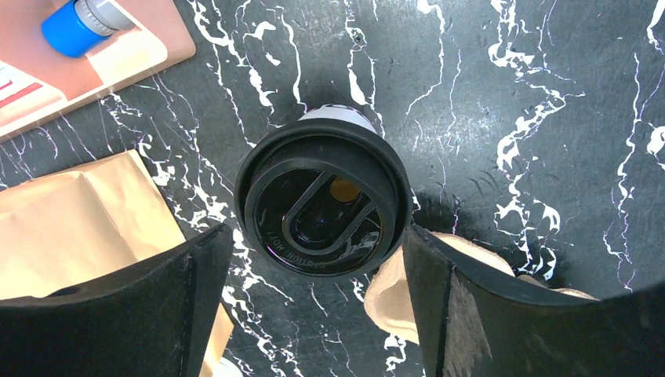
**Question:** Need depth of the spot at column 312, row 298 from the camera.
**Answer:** 34.2 centimetres.

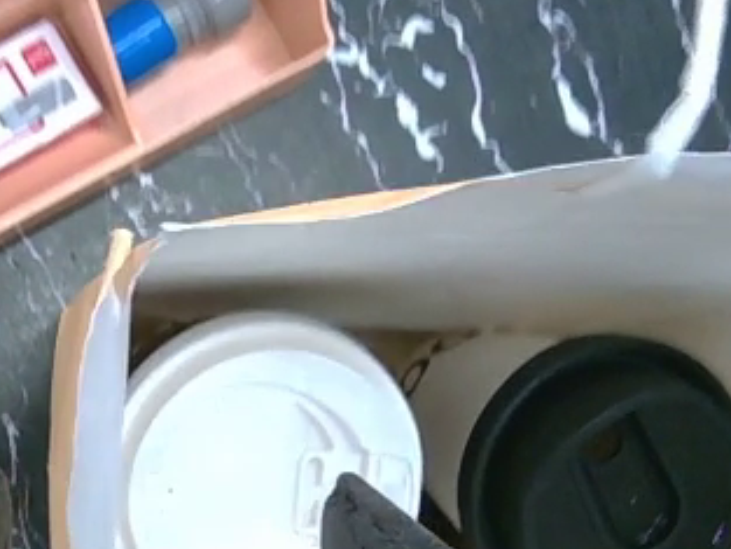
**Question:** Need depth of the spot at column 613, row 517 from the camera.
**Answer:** 29.3 centimetres.

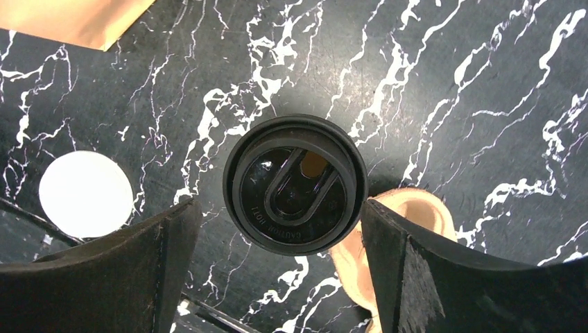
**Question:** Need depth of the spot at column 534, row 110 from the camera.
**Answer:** 27.2 centimetres.

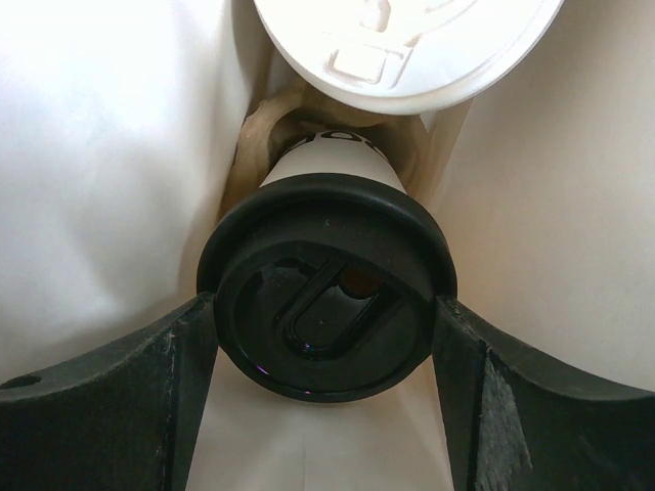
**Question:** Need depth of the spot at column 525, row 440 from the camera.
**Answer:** 7.2 centimetres.

